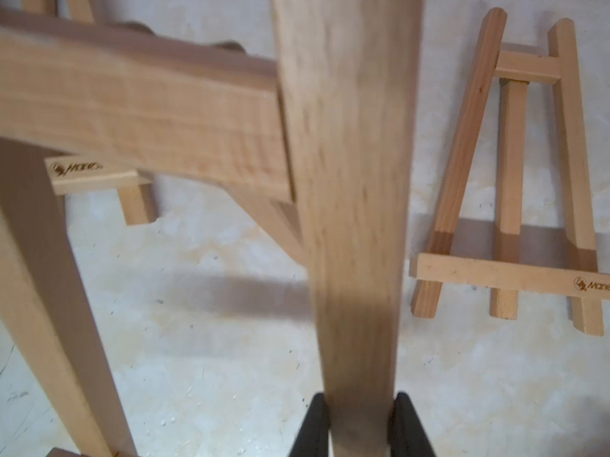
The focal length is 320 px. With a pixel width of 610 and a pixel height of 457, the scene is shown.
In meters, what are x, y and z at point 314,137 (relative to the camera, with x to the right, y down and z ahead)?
(0.002, -0.014, 0.053)

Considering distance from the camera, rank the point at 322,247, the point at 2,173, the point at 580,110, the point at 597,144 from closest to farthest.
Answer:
the point at 322,247 < the point at 2,173 < the point at 580,110 < the point at 597,144

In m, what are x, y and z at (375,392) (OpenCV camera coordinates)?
(0.019, 0.040, 0.080)

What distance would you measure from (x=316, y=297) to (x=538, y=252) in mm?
305

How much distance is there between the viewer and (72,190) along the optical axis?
278mm

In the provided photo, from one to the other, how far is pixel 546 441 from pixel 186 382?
0.326 metres

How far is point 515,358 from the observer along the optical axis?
269 millimetres

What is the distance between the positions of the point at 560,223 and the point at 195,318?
0.354 meters

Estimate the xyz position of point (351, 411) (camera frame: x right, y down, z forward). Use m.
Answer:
(0.013, 0.046, 0.084)

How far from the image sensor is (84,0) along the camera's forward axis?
30.4 centimetres

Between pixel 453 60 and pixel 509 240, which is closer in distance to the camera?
pixel 509 240

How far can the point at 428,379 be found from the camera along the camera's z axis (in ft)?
0.895

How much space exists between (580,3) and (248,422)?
517 millimetres

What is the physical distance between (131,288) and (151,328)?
3.8 cm

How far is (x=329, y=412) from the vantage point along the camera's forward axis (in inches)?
3.42

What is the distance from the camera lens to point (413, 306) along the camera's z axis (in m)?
0.271

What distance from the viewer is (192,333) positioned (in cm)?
29.3

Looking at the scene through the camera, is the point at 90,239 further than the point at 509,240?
Yes

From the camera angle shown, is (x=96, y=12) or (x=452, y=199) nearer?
(x=452, y=199)

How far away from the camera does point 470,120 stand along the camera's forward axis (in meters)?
0.272

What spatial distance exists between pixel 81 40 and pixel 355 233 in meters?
0.056

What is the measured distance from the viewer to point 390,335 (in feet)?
0.233

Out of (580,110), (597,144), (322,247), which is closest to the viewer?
(322,247)
